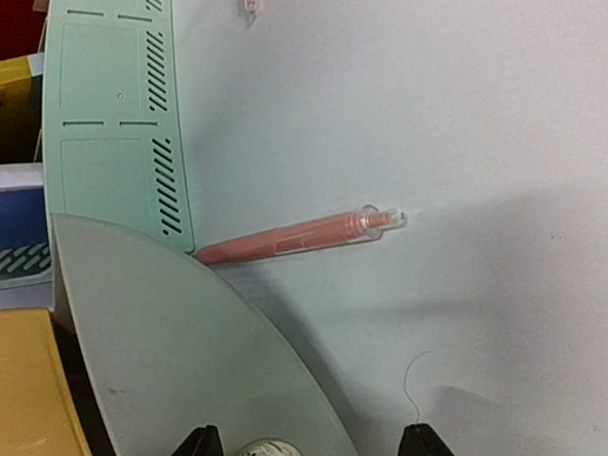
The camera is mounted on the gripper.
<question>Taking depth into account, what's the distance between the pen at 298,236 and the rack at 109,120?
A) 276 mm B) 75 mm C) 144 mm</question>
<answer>C</answer>
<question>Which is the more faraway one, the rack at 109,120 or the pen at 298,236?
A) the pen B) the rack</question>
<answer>B</answer>
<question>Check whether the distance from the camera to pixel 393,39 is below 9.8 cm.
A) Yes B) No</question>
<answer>B</answer>
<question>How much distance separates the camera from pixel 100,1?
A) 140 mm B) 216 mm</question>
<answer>B</answer>
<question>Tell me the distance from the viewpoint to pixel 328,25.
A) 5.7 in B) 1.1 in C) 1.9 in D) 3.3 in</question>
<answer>A</answer>
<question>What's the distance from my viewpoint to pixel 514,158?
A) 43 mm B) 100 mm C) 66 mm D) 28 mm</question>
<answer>B</answer>
